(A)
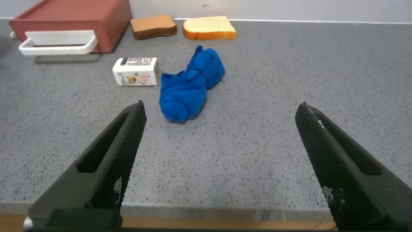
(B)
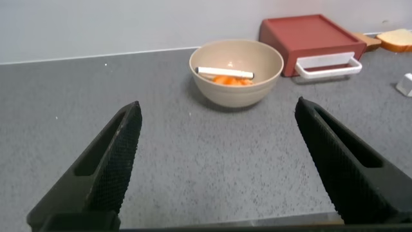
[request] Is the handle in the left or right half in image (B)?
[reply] Right
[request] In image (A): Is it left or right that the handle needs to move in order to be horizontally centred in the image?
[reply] Right
